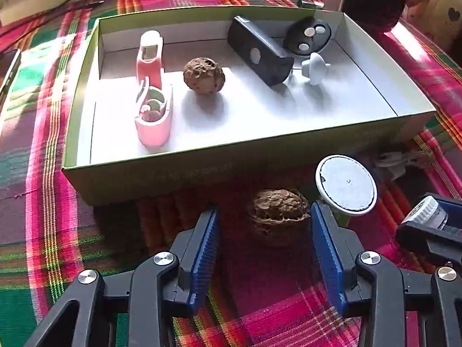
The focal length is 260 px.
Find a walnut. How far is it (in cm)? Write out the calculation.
Position in the image: (202, 73)
Endpoints: (191, 89), (216, 63)
Span in pixels = sqrt((216 - 191)**2 + (89 - 63)**2) = 36 px
Real span ~ 2.4 cm
Distance from the camera = focal length * real span / span in pixels = 260 * 2.4 / 36 = 17.3 cm
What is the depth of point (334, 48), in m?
0.261
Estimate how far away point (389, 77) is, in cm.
21.3
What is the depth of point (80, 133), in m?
0.118
